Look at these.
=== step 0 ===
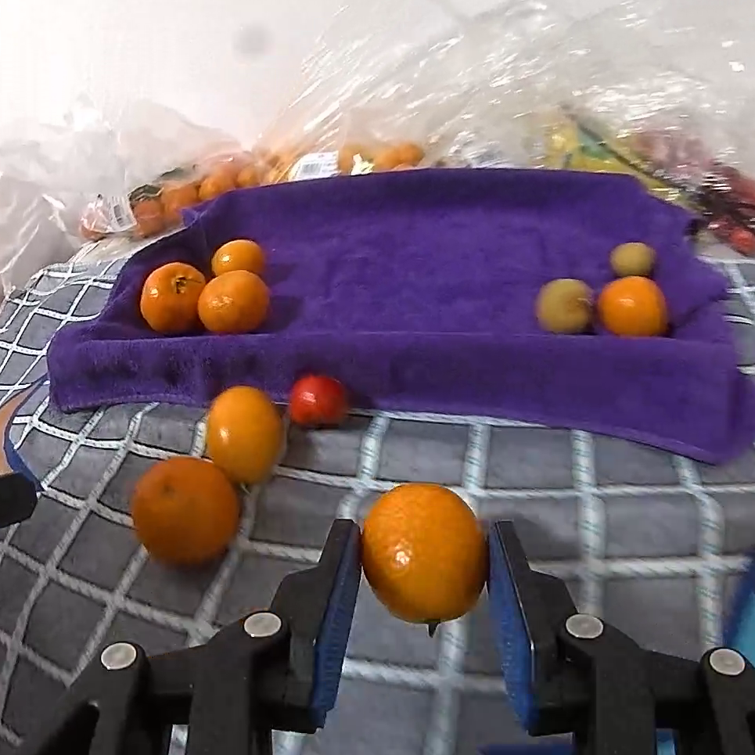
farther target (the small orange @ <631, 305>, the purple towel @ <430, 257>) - the purple towel
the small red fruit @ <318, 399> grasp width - 2.4 centimetres
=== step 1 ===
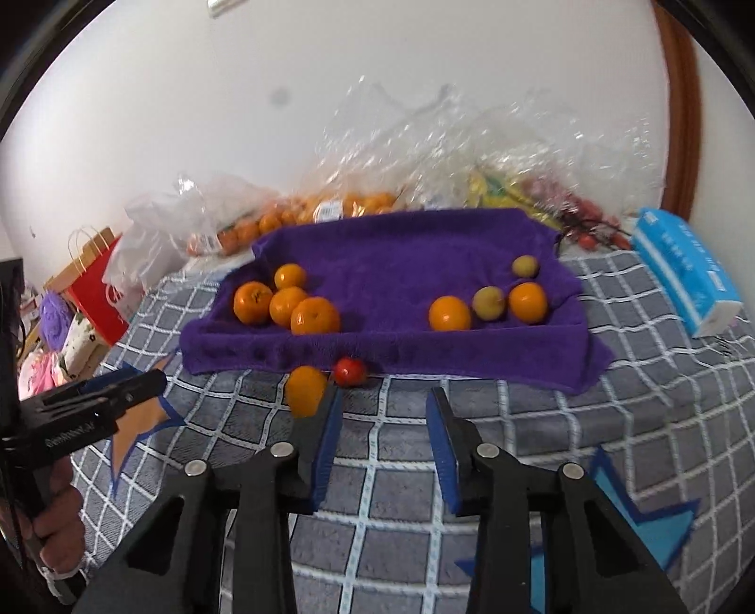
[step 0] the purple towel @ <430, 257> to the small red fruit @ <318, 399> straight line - 14.8 centimetres
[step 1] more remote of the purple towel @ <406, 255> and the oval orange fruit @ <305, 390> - the purple towel
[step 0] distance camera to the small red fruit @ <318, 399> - 19.3 centimetres
